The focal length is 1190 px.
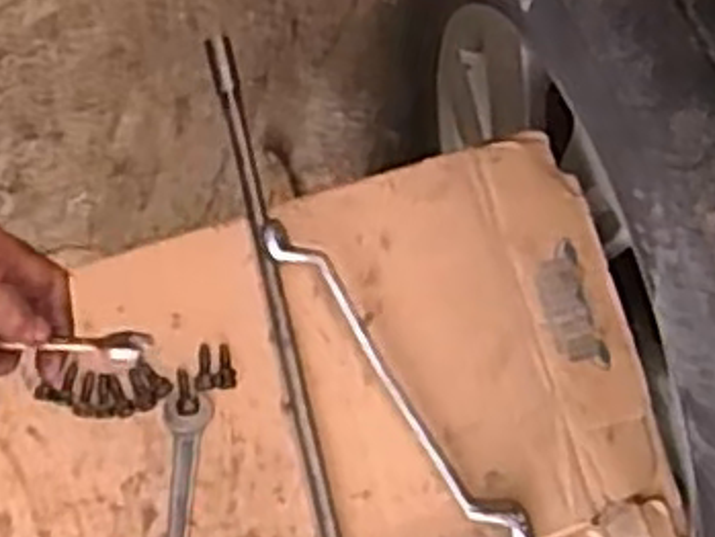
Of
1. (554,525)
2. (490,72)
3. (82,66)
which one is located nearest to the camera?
(554,525)

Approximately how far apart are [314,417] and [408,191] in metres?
0.128

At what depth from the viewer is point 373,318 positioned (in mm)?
628

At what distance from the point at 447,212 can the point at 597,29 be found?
0.124 metres

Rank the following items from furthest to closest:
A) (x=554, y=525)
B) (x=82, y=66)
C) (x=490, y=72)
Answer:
1. (x=82, y=66)
2. (x=490, y=72)
3. (x=554, y=525)

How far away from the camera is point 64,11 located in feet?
3.513

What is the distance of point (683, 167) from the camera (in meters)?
0.543

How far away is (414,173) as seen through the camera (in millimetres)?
632

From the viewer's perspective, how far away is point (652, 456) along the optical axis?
2.076 feet

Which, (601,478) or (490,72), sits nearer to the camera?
(601,478)

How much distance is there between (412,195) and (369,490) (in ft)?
0.505

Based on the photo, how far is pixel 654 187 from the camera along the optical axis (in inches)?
21.88

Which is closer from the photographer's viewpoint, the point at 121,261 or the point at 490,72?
the point at 121,261

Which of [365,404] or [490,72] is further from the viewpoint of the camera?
[490,72]

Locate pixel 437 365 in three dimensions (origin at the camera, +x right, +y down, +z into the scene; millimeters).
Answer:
(41, 50, 626)

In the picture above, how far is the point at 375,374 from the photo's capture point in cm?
62.7

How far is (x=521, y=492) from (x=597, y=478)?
0.039 meters

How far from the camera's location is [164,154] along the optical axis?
1.090m

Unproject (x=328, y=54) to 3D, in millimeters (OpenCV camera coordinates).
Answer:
(-27, -200, 1098)

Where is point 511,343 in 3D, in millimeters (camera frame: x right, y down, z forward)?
(79, 38, 625)

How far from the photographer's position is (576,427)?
2.042ft

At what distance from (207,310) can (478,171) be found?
0.527ft

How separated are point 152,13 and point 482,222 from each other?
0.556 meters
